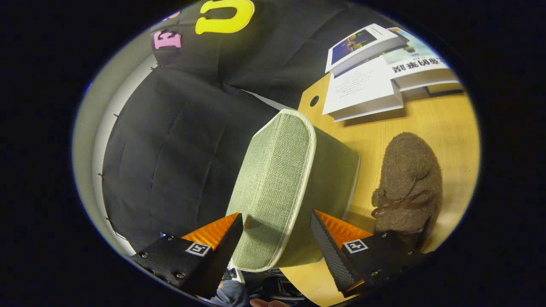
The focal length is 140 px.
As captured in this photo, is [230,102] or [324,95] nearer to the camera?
[324,95]

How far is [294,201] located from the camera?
0.481ft

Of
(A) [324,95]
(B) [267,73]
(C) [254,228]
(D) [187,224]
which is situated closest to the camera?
(C) [254,228]

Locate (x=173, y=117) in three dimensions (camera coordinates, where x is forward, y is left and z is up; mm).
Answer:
(724, 717, 325)

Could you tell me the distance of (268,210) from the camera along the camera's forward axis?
143mm

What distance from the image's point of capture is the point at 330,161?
0.18m

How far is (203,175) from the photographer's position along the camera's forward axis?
2.551 ft

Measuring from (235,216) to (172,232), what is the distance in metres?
1.04

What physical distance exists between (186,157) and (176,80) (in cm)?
74.1

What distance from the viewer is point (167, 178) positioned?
691mm

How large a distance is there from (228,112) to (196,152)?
36.5 centimetres

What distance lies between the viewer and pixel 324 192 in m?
0.18

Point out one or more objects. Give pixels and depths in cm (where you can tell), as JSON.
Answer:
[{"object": "brown shoe", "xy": [409, 183]}, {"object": "wooden table", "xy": [443, 119]}, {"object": "green box", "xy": [281, 183], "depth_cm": 14.9}]

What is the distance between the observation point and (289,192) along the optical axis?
5.83 inches

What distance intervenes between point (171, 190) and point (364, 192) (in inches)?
38.82

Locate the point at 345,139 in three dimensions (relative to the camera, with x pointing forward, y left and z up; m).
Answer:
(0.292, -0.154, 0.052)

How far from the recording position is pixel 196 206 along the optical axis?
2.449 feet

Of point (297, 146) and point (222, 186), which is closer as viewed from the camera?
point (297, 146)
